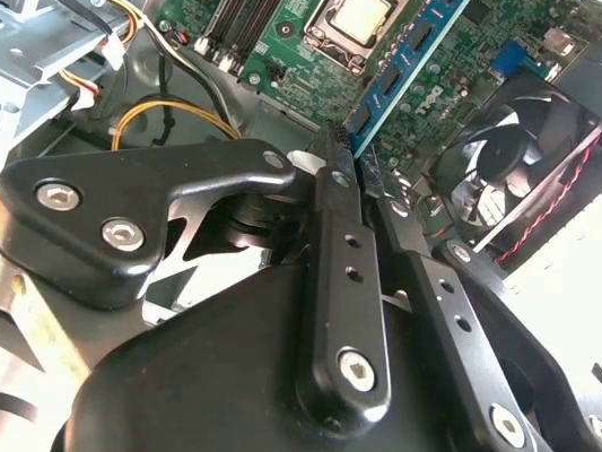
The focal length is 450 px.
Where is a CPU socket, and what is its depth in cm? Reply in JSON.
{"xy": [366, 1], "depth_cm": 30.2}
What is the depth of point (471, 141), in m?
0.298
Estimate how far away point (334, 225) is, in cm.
9.9
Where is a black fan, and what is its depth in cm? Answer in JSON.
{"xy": [529, 128], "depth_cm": 25.1}
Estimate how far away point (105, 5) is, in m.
0.289
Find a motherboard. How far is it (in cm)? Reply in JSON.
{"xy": [305, 5], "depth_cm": 30.7}
